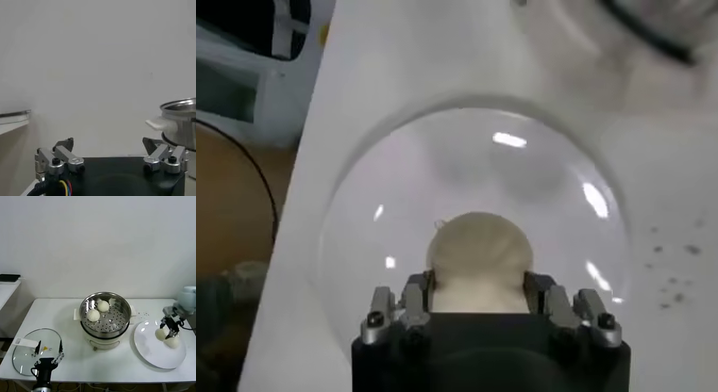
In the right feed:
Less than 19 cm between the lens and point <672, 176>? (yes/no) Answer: No
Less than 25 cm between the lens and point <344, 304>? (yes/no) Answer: No
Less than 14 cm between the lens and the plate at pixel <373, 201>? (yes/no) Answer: No
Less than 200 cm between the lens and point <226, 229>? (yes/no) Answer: Yes
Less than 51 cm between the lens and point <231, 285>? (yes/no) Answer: No
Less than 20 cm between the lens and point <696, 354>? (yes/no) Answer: No
